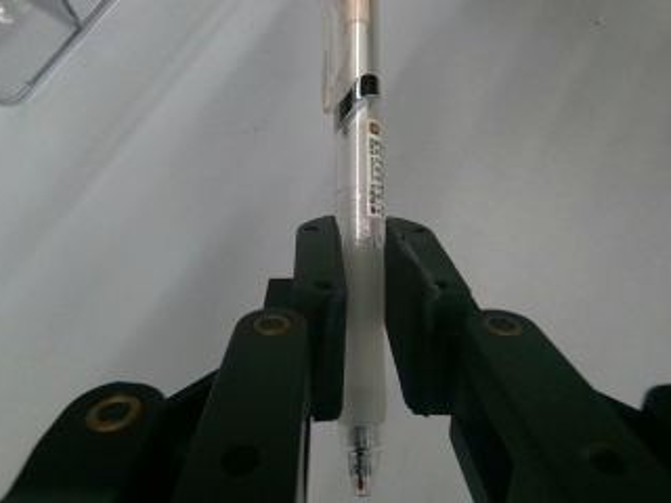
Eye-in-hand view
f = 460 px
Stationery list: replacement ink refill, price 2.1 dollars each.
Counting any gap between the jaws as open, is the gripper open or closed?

Open

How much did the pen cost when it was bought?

The photo can't show what the pen cost.

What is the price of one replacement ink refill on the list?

2.1 dollars

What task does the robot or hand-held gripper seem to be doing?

Grasping a pen

Tell me if the spot at pixel [544, 112] is beyond 40 cm from the camera. Yes or no?

no

